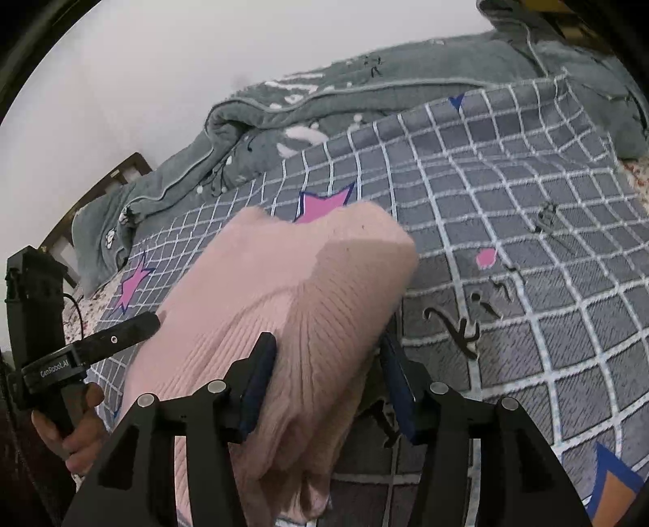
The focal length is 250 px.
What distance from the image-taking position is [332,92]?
33.8cm

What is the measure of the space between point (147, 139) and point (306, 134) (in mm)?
1058

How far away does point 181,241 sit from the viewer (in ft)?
1.439

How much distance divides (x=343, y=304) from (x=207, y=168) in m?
0.515

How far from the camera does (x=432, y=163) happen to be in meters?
0.273

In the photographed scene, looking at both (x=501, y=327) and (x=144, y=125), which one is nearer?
(x=501, y=327)

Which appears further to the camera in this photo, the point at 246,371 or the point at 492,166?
the point at 492,166

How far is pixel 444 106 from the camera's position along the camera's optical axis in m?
0.250

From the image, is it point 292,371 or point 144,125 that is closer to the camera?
point 292,371

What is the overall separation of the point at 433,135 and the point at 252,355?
0.338 m

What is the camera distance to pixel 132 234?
22.74 inches

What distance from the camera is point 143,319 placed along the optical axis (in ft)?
0.468

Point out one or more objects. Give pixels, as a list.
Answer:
- wooden headboard (93, 194)
- garment (284, 284)

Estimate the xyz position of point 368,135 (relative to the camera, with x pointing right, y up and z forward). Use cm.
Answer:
(5.7, 20.8, 32.3)

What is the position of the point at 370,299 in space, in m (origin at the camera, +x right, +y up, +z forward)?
(0.020, -0.011, 0.119)

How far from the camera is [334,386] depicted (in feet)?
0.329

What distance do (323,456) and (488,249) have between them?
0.577ft

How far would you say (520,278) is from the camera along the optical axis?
0.131 metres
